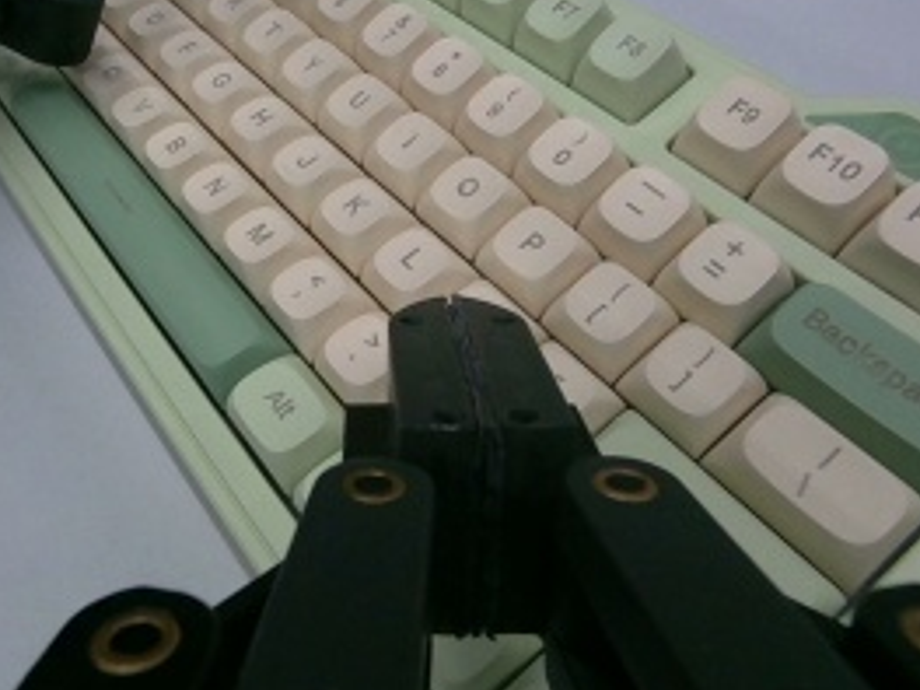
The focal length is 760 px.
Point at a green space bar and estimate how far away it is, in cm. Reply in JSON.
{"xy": [222, 334], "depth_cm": 15.1}
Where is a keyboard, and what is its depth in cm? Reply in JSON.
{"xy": [372, 124], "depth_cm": 17.1}
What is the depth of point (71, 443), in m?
0.18
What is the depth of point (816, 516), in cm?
11.1
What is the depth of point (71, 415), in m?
0.18
